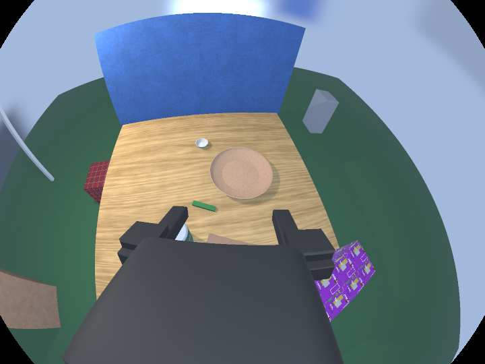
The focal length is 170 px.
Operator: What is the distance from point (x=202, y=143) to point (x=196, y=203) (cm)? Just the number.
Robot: 27.6
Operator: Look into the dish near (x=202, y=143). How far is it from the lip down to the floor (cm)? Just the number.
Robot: 1.4
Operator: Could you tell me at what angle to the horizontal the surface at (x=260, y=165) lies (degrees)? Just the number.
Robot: 24
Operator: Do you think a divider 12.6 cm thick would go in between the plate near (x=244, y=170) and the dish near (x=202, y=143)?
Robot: no
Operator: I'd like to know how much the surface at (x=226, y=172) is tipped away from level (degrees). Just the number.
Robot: 0
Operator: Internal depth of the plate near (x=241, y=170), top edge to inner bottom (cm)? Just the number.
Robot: 2.5
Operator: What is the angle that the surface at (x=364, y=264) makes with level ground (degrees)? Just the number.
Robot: 0
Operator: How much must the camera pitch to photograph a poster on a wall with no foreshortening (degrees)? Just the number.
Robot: 56
